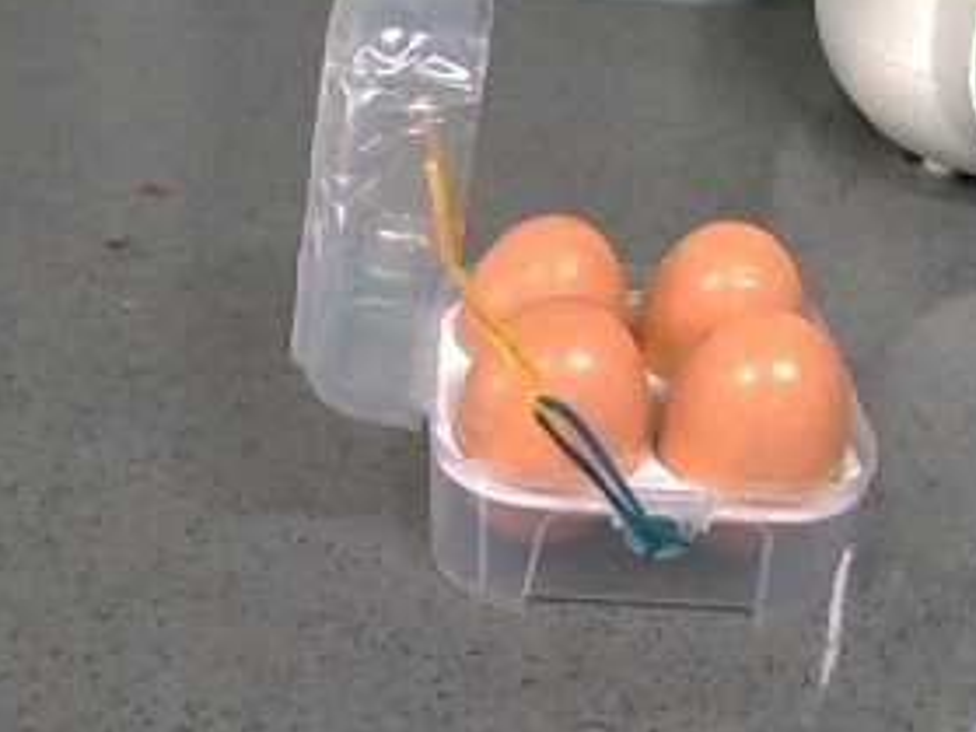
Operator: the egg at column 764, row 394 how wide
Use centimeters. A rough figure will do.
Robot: My estimate is 4 cm.
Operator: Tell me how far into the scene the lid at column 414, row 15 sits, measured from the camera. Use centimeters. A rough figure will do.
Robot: I'd say 26 cm.
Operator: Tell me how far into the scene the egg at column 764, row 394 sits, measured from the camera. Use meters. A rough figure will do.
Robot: It's 0.30 m away.
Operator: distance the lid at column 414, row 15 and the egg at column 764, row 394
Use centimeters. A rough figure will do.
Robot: Approximately 11 cm.
